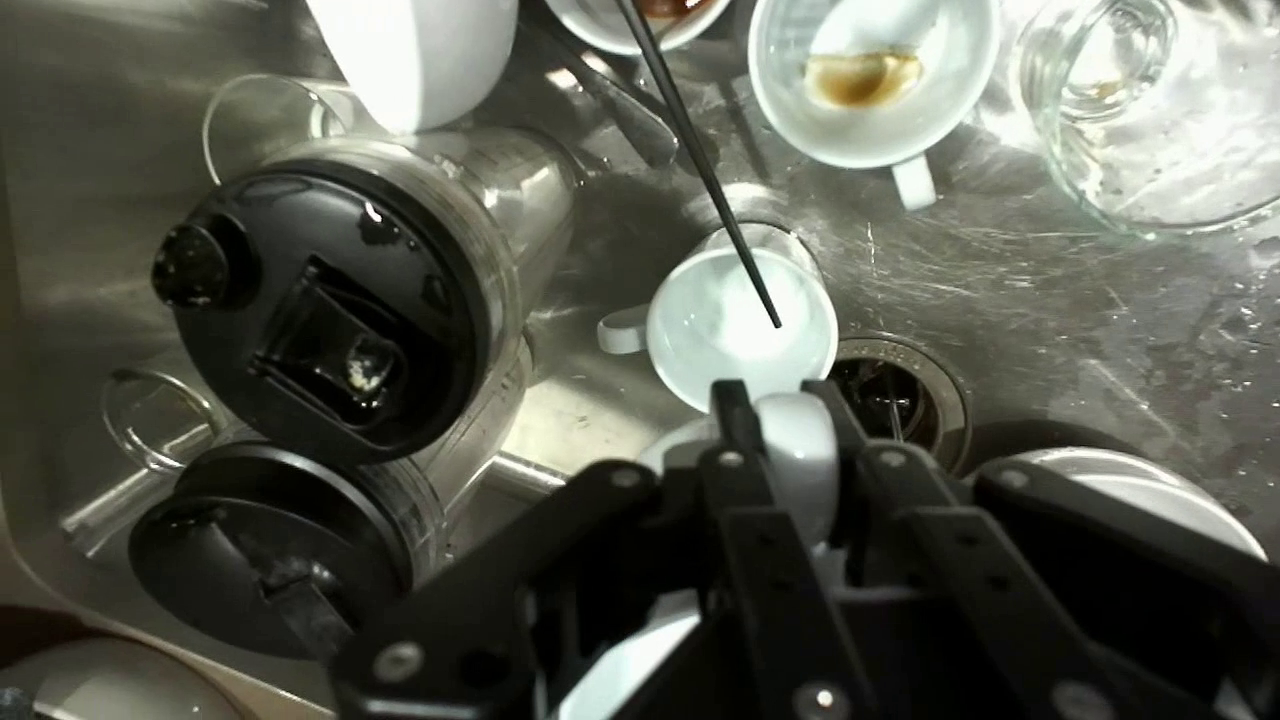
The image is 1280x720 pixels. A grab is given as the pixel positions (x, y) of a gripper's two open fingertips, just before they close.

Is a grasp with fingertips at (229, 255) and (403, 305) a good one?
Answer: No

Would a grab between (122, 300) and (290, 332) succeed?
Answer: No

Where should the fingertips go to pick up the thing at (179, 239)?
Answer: [[137, 266], [270, 278]]

